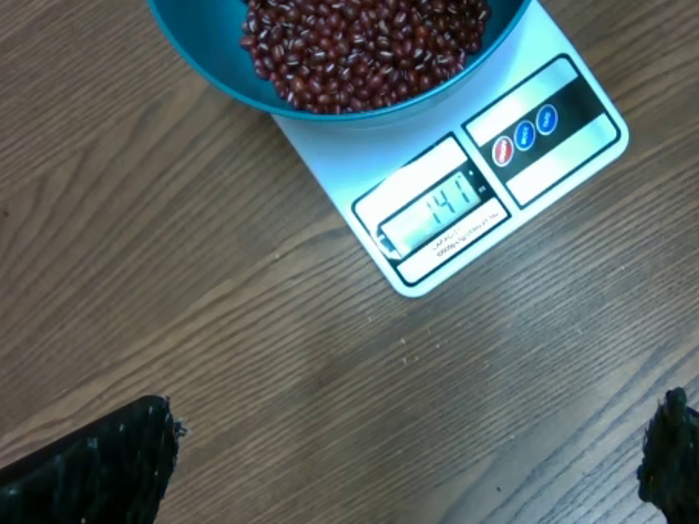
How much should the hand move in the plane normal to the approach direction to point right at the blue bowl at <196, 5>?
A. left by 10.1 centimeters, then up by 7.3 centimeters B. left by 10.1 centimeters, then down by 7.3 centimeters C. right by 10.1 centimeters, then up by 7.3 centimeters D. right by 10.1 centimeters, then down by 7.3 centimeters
A
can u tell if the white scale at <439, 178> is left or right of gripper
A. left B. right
B
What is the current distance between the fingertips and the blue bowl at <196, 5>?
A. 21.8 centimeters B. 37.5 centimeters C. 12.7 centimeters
A
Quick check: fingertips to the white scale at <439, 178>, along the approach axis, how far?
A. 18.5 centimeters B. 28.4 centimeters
A
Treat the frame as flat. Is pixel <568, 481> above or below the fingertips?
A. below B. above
A
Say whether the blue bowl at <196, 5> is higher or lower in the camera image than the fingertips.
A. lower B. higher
B
